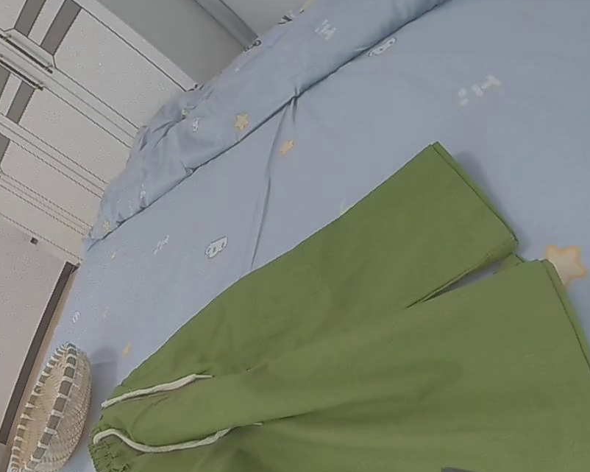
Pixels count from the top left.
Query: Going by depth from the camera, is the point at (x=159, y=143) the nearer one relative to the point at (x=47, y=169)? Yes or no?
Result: Yes
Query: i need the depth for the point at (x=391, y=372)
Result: Around 0.267 meters
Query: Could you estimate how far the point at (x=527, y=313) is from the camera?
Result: Around 0.220 meters
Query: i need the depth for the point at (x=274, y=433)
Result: Around 0.298 meters
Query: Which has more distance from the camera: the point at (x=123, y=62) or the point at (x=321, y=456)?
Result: The point at (x=123, y=62)
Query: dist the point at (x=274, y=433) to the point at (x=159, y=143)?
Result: Around 0.918 meters
